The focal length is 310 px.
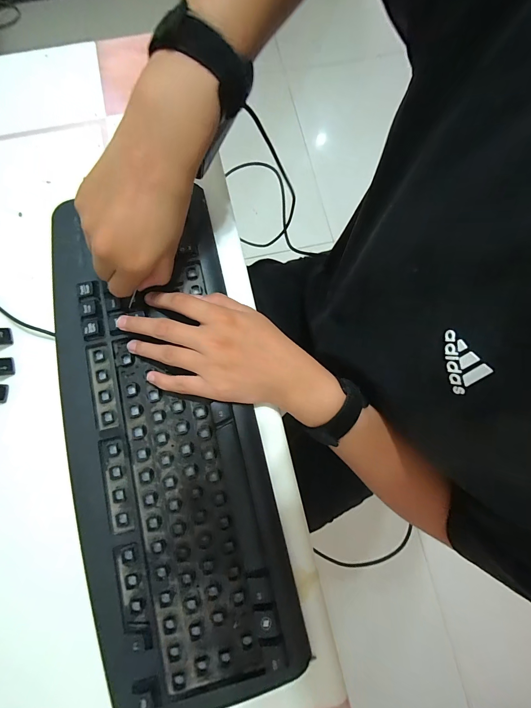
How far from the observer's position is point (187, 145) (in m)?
0.191

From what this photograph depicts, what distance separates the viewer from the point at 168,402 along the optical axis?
0.914 feet

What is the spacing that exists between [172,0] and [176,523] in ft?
6.632

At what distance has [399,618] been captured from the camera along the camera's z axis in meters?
1.133

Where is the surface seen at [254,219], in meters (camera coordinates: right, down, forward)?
(-0.024, -0.256, 0.565)

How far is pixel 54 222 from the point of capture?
284 millimetres

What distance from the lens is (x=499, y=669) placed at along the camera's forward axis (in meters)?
1.032

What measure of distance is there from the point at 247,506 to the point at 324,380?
128 mm

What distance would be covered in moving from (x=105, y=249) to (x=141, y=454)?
174 millimetres

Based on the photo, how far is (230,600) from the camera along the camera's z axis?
0.858ft

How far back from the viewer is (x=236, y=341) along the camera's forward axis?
0.256 meters

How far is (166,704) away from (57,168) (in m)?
0.499

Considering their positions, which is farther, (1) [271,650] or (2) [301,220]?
(2) [301,220]

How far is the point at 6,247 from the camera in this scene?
0.975 feet

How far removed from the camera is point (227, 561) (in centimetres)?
26.4

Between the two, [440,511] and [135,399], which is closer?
[135,399]

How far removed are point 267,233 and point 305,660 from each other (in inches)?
22.78

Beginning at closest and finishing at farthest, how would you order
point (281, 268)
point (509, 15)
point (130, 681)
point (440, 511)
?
point (509, 15), point (130, 681), point (440, 511), point (281, 268)

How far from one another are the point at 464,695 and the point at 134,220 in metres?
1.490

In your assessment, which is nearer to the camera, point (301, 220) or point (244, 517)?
point (244, 517)

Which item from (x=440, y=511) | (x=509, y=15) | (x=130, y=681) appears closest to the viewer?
(x=509, y=15)

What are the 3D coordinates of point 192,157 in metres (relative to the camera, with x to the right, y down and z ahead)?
(-0.050, -0.133, 0.196)

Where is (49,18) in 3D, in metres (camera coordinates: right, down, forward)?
(-0.965, -1.503, 1.213)
